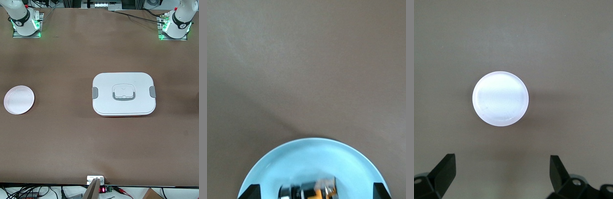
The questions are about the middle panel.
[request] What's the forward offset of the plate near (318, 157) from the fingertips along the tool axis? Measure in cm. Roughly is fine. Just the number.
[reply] 8
